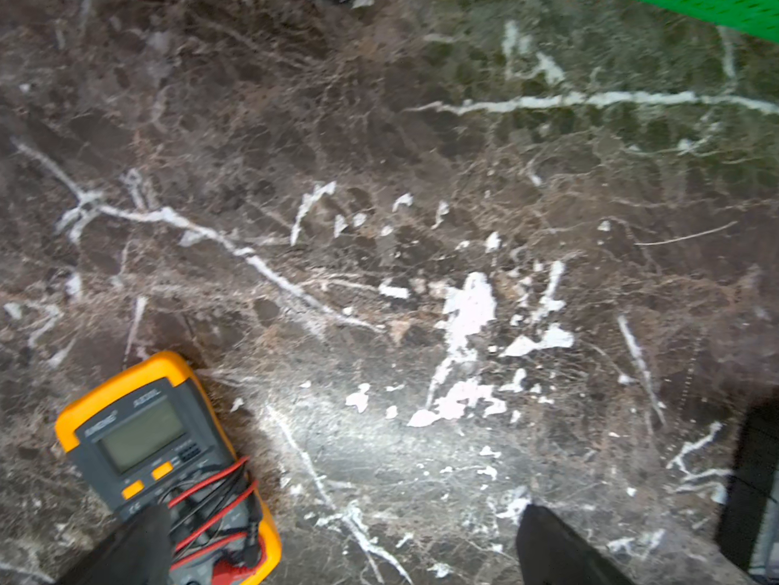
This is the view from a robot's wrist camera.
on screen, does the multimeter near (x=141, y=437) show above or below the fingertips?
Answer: above
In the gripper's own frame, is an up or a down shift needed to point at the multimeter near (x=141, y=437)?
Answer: down
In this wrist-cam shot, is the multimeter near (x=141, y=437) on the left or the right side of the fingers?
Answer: left
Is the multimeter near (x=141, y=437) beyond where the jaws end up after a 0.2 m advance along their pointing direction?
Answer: no
